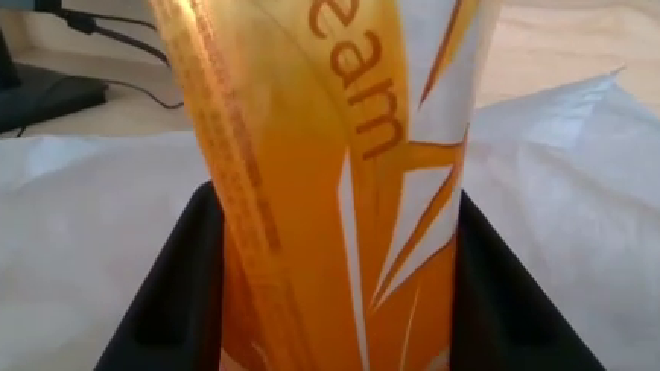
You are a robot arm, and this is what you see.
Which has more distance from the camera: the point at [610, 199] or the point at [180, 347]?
The point at [610, 199]

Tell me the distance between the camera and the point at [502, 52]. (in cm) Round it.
40 centimetres

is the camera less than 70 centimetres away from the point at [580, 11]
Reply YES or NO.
YES

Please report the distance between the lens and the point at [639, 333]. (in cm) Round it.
15 centimetres

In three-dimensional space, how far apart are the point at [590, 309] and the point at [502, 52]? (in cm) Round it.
28 centimetres

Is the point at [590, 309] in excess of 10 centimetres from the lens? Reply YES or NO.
YES

